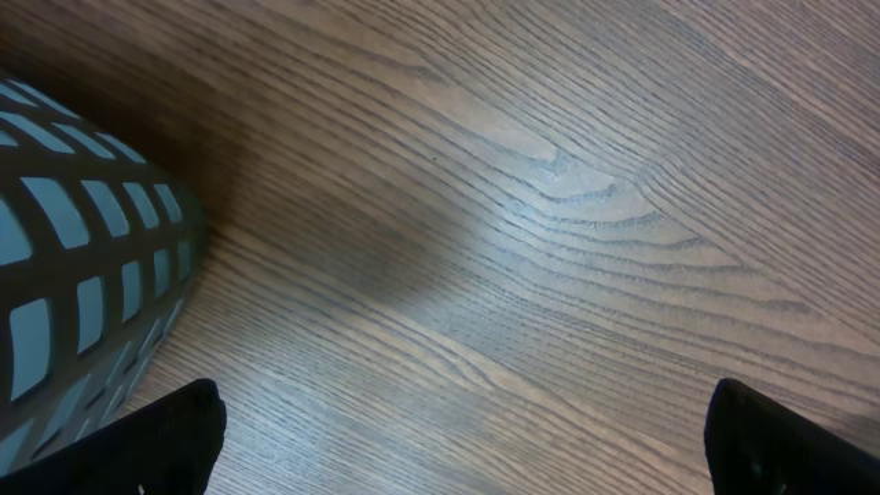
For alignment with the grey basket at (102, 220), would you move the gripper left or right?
From what I can see, left.
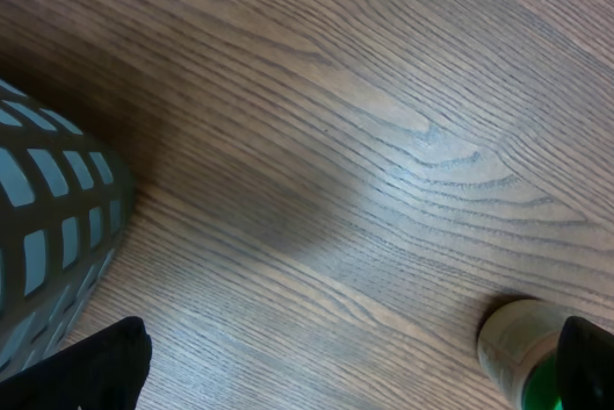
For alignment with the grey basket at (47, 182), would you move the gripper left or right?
From what I can see, left.
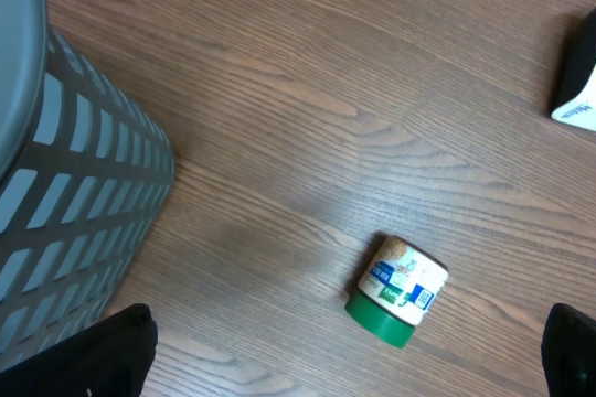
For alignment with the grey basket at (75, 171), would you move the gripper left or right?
From what I can see, left.
